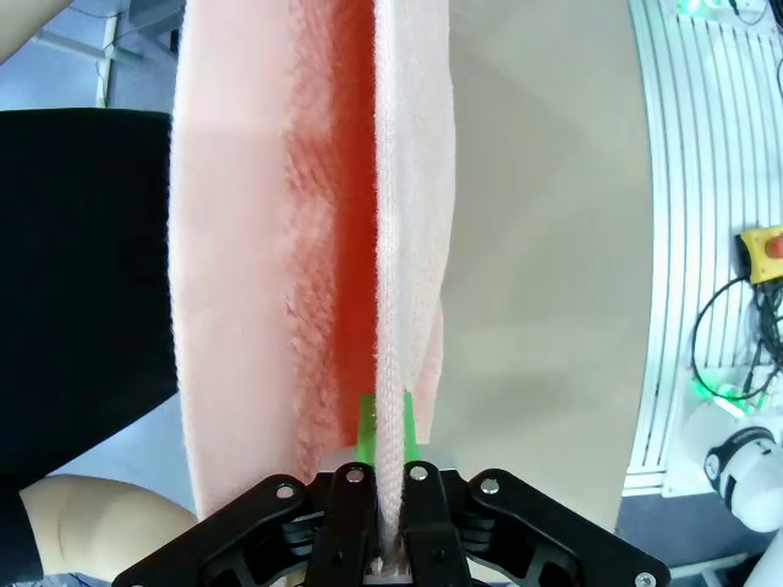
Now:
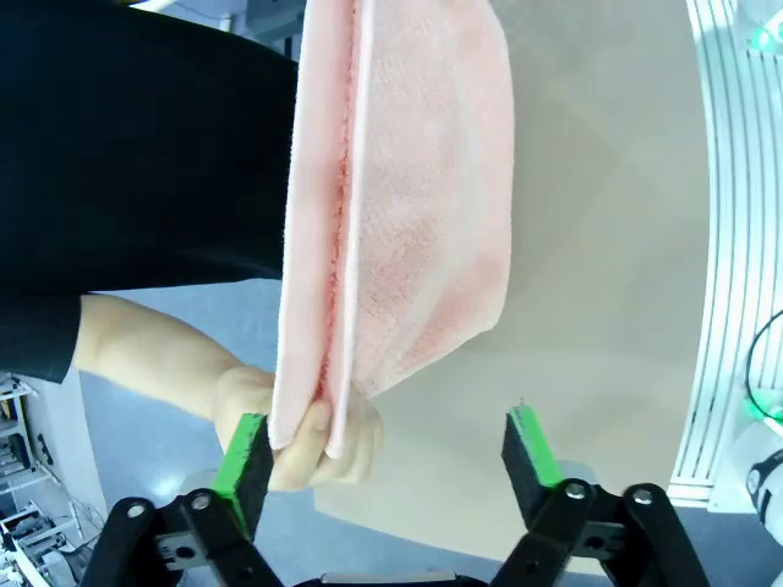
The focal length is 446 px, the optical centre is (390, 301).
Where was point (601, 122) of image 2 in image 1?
[522, 95]
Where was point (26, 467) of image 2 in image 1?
out of view
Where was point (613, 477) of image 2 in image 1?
[563, 483]
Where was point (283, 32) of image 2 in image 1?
[168, 24]
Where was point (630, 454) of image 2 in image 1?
[579, 458]
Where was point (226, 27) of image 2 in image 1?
[112, 28]
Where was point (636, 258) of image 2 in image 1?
[570, 246]
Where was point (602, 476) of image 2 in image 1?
[551, 484]
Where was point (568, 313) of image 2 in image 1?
[496, 314]
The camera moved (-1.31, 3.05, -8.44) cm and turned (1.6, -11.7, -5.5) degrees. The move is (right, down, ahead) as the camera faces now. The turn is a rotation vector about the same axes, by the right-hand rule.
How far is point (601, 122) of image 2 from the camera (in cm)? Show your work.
In image 1: (522, 95)
Lens distortion: too large to triangulate
Estimated depth ≈ 51.9 cm
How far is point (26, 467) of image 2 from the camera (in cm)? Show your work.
In image 1: out of view, so can't triangulate
Estimated depth ≈ 335.1 cm
